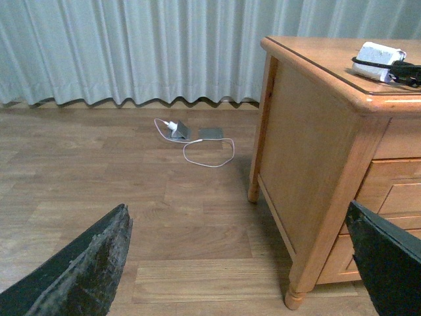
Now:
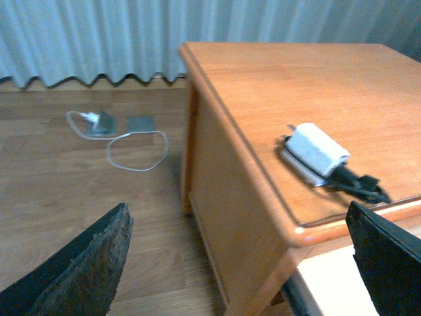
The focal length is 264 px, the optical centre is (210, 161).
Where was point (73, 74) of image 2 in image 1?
[158, 95]
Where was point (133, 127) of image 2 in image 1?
[205, 135]
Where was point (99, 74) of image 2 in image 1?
[178, 97]
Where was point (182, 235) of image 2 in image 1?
[248, 217]
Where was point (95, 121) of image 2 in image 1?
[174, 128]
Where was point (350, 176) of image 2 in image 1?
[408, 65]
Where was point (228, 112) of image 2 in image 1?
[307, 59]
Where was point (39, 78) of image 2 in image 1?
[132, 98]
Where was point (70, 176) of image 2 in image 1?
[153, 166]
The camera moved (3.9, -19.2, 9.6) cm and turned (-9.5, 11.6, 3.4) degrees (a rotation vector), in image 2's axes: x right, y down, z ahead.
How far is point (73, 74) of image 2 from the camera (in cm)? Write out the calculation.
Match in image 1: (158, 95)
Lens distortion: small
Corrected for the turn = (158, 95) rotated by (9.5, -11.6, -3.4) degrees = (88, 45)
Parallax in y = 45 − 74 = -29 px
Pixels from centre = 45 − 161 = -116 px
Depth = (focal length × move down − pixels from centre × move ahead) / parallax = (264 × (-19.2) − (-116) × 9.6) / (-29) = (-5068.8 − (-1113.6)) / (-29) = -3955.2 / (-29) = 136.4 cm
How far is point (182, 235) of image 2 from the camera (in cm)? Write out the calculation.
Match in image 1: (248, 217)
Lens distortion: small
Corrected for the turn = (248, 217) rotated by (9.5, -11.6, -3.4) degrees = (196, 171)
Parallax in y = 171 − 235 = -64 px
Pixels from centre = 171 − 161 = 10 px
Depth = (focal length × move down − pixels from centre × move ahead) / parallax = (264 × (-19.2) − 10 × 9.6) / (-64) = (-5068.8 − 96) / (-64) = -5164.8 / (-64) = 80.7 cm
